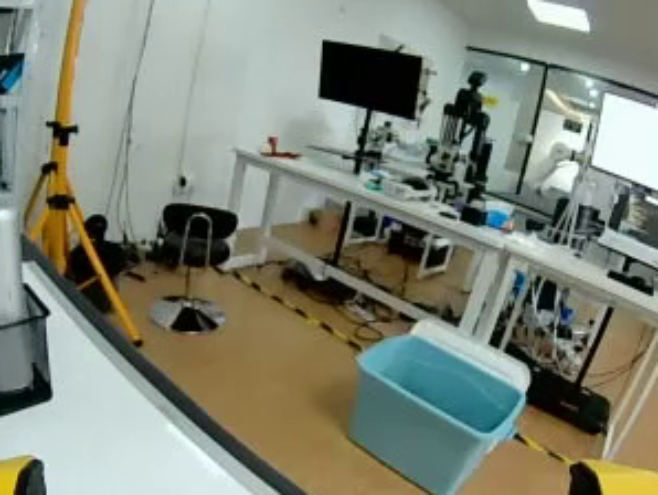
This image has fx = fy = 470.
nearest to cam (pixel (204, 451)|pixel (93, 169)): pixel (204, 451)
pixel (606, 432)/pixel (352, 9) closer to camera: pixel (606, 432)
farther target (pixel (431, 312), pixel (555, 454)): pixel (431, 312)
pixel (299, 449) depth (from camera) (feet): 4.8
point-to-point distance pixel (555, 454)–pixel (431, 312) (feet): 4.1
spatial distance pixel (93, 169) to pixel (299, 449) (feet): 6.3
